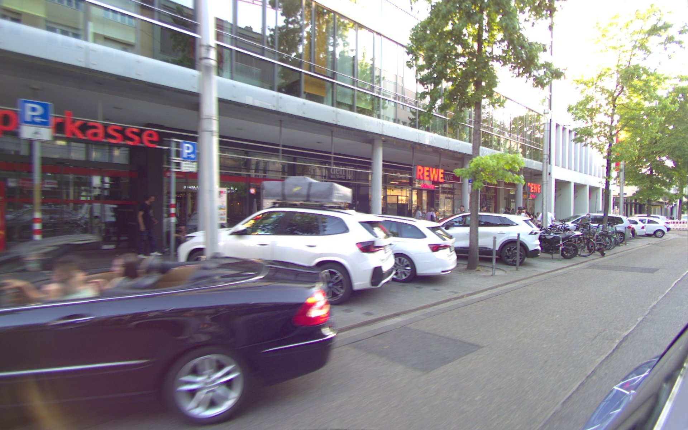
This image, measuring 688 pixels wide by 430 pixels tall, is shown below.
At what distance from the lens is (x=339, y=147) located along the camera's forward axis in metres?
14.7

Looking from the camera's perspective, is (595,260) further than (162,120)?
Yes

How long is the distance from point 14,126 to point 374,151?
9.92 meters

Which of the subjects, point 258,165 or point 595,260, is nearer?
point 595,260

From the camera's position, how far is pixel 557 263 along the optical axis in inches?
451

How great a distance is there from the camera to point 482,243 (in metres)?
11.3

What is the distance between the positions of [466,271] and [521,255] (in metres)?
2.47

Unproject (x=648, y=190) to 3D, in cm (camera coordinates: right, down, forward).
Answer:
(2461, -153, 2829)

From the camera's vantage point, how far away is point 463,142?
16121mm

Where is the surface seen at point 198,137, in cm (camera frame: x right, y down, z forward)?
(-355, -177, 896)

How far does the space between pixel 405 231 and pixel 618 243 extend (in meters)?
14.1

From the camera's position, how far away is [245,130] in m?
11.9

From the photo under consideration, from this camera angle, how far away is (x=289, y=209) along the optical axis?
6.68 m

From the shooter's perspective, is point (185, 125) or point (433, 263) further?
point (185, 125)

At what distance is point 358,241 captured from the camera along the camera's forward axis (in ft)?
19.9

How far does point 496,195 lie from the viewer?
2595 centimetres

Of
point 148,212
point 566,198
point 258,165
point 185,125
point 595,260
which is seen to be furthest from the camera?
point 566,198

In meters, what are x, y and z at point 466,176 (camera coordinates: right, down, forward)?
(3.43, -0.90, 9.63)

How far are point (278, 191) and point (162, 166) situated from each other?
6230 mm

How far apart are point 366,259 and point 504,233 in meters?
6.90

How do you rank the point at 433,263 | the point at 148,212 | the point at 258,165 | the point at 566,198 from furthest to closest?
1. the point at 566,198
2. the point at 258,165
3. the point at 148,212
4. the point at 433,263

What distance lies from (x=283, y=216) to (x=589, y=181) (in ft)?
100

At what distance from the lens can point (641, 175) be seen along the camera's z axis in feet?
93.9
